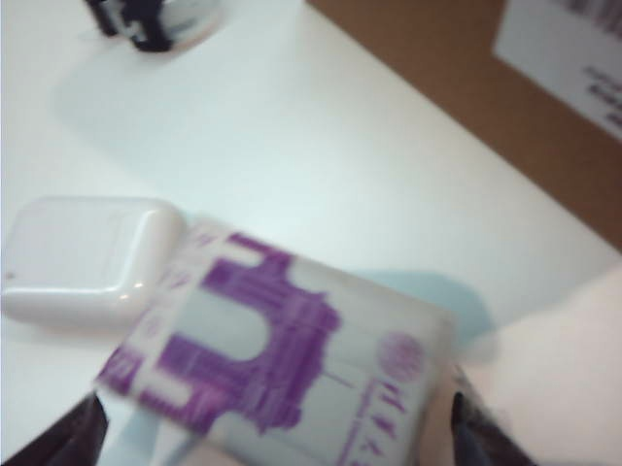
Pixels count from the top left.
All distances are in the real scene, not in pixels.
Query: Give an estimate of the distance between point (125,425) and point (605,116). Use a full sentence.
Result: The distance from point (125,425) to point (605,116) is 15.3 cm.
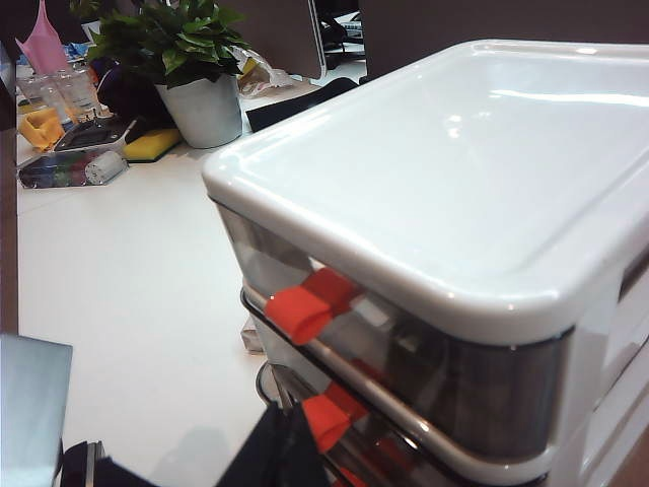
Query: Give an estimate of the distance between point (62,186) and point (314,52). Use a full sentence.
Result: The distance from point (62,186) to point (314,52) is 59.2 cm.
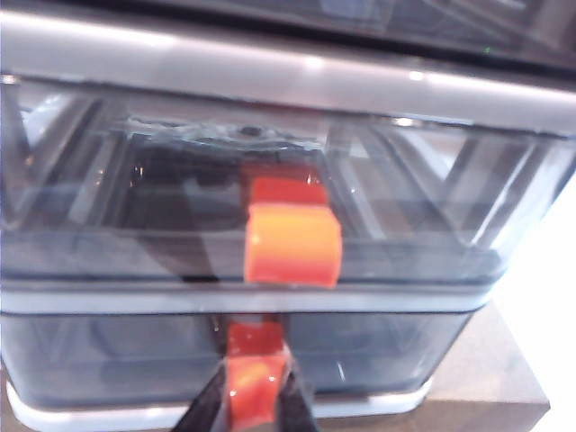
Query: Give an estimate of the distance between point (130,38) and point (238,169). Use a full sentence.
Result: The distance from point (130,38) to point (238,169) is 3.4 cm.
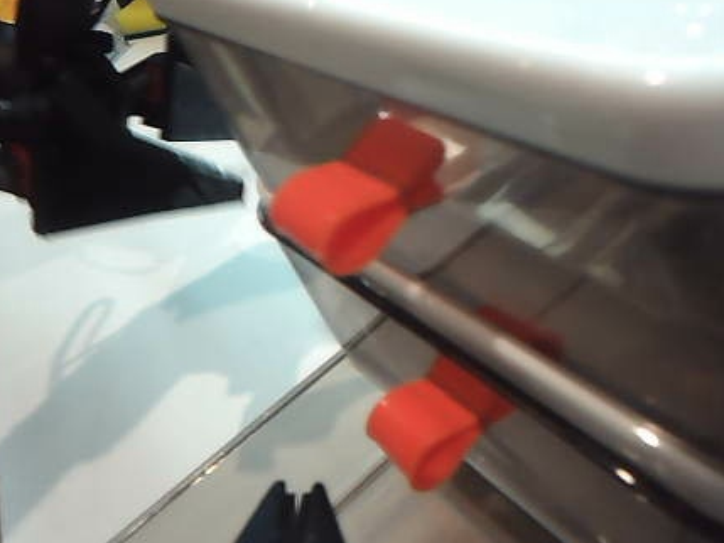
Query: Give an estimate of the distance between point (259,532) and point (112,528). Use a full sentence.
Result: The distance from point (259,532) to point (112,528) is 31.6 cm.
